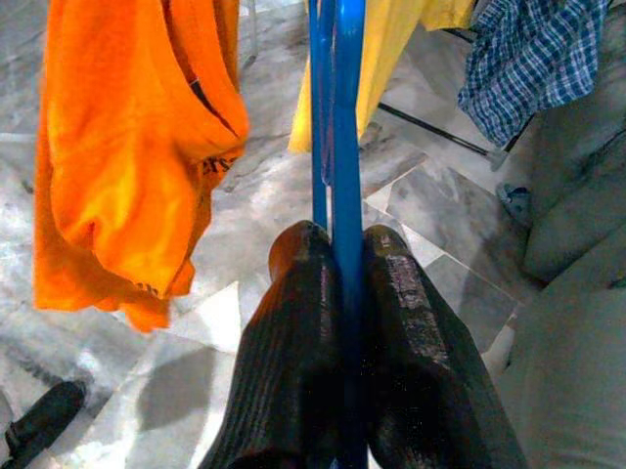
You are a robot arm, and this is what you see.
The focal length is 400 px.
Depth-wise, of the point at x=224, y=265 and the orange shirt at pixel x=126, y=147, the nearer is the orange shirt at pixel x=126, y=147.
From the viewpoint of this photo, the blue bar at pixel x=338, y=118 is 7.8 centimetres away.
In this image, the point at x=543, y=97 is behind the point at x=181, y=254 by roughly 27.9 centimetres.
